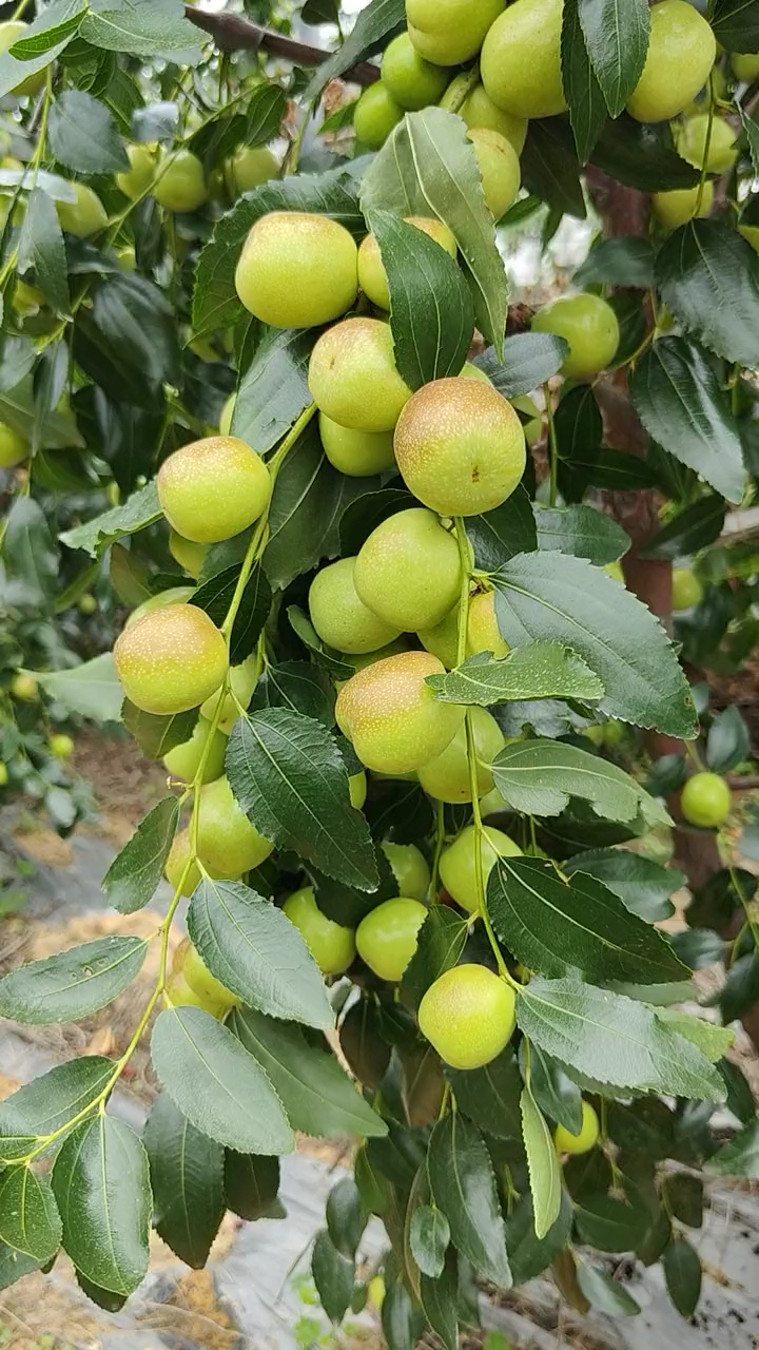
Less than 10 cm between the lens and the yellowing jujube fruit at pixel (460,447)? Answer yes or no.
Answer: no
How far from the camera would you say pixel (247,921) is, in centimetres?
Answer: ~29.3 cm
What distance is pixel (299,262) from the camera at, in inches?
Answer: ~11.5 in
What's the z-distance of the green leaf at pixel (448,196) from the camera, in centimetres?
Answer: ~29.3 cm
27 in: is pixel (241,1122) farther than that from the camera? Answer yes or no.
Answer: no
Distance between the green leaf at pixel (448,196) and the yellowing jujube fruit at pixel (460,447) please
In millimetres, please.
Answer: ~75 mm
